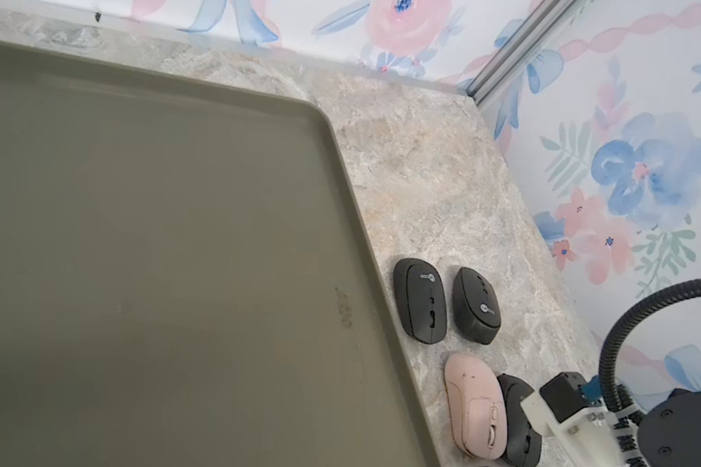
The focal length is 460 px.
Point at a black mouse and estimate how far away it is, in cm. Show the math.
Pixel: (416, 281)
Endpoints: (413, 258), (428, 343)
Apparent size = sqrt((428 - 413)^2 + (343 - 258)^2) = 86 px
Real size: about 9.2 cm
Depth = focal length * real size / apparent size = 460 * 9.2 / 86 = 49.2 cm
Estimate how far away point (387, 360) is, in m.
0.184
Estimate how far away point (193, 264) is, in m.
0.152
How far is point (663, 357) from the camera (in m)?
0.654
